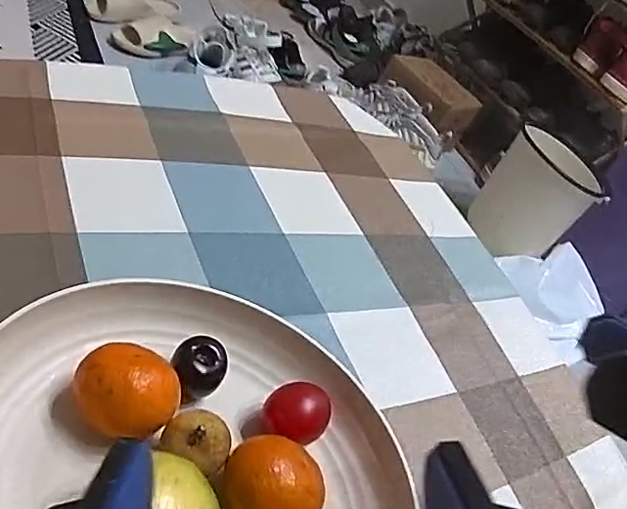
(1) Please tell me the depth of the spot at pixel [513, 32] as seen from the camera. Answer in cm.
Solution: Looks like 213.8 cm.
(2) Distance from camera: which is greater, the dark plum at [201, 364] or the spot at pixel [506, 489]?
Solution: That would be the spot at pixel [506, 489].
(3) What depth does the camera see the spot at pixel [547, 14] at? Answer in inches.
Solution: Maybe 72.0 in.
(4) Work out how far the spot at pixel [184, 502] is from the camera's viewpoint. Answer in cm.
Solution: Roughly 22.0 cm.
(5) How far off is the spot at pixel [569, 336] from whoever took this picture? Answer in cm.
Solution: Looks like 157.8 cm.
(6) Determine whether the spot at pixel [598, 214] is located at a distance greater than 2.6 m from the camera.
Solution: no
